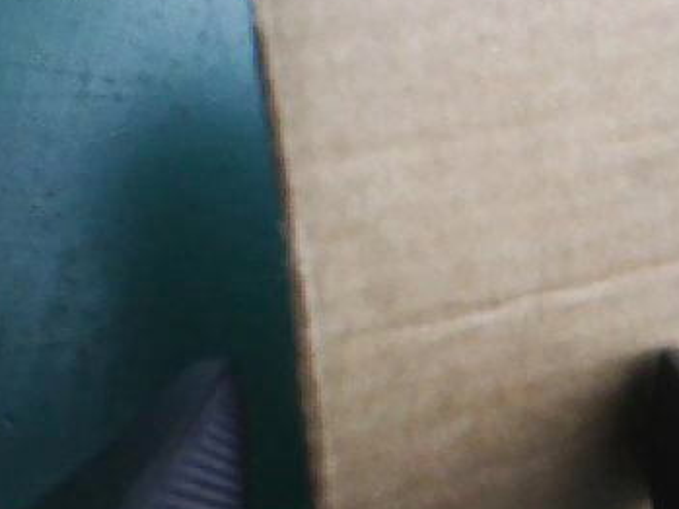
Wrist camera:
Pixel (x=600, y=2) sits 0.101 m from the camera.
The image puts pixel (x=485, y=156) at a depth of 0.102 m.
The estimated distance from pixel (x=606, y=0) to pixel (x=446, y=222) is 0.030 m.
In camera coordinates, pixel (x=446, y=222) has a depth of 0.103 m.
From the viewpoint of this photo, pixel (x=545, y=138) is 0.104 m away.
